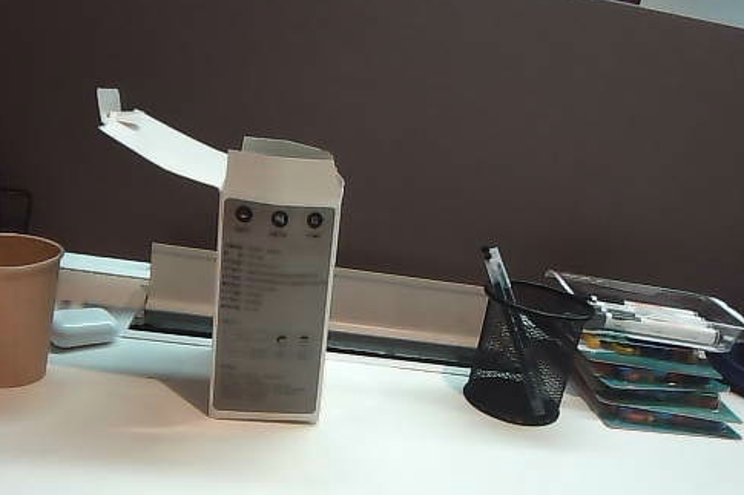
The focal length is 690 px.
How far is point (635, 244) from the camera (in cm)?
75.8
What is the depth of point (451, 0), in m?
0.645
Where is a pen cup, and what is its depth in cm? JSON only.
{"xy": [528, 339], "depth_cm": 55.3}
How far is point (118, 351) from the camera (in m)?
0.575
